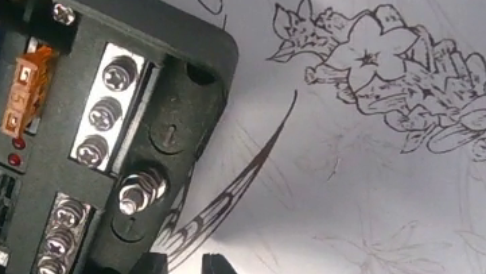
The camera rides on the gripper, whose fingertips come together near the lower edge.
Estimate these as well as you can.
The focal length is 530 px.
Distance from the fingertips to the fuse box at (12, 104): 2.4 in.
